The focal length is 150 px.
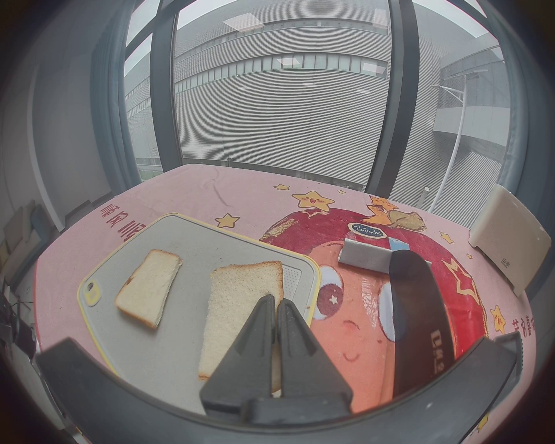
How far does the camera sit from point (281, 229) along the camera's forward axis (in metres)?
0.217

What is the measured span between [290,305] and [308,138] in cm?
79.7

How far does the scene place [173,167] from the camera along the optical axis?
3.564ft

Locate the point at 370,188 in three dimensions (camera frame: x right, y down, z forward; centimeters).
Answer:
(44.3, -16.2, 63.8)

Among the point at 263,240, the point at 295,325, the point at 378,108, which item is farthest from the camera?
the point at 378,108

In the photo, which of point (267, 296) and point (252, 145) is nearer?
point (267, 296)

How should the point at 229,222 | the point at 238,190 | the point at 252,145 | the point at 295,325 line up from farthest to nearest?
the point at 252,145 → the point at 238,190 → the point at 229,222 → the point at 295,325

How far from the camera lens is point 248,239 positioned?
0.629 ft

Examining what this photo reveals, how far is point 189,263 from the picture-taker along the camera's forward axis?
0.153 metres

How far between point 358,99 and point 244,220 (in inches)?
29.26

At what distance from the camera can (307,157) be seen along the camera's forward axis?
759 mm

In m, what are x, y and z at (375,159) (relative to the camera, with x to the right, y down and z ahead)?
(0.472, -0.301, 0.616)

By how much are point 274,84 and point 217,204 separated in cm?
74.9

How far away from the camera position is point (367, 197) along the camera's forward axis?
0.329 meters

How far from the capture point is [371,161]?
639 mm

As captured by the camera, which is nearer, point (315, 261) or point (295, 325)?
point (295, 325)

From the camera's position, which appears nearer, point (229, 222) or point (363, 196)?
point (229, 222)

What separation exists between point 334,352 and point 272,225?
173 mm

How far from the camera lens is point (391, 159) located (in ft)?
1.563

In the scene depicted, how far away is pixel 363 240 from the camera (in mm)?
204

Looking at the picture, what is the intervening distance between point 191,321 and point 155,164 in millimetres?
1803

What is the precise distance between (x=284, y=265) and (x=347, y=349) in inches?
3.99

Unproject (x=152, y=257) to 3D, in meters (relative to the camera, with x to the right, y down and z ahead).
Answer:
(-0.139, 0.040, 0.137)
